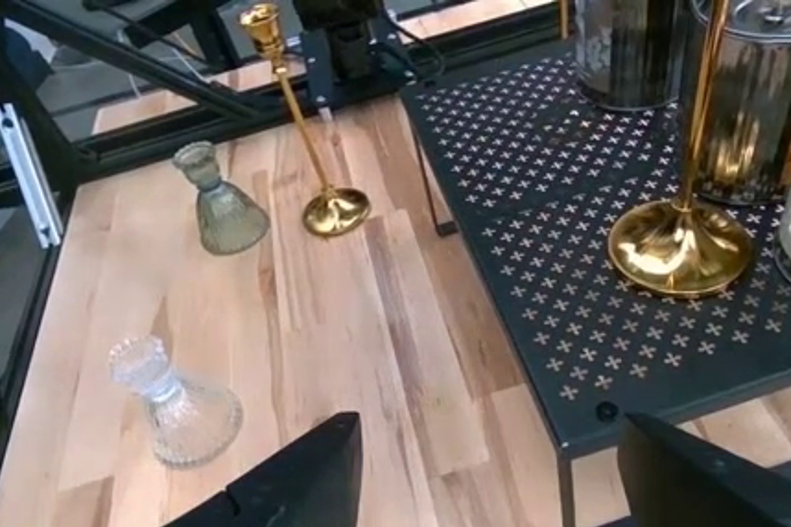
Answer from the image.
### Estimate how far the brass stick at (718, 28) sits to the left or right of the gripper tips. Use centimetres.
Looks like 8.9 centimetres to the right.

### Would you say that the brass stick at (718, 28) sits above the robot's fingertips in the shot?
Yep.

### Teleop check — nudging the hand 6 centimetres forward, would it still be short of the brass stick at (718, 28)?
yep

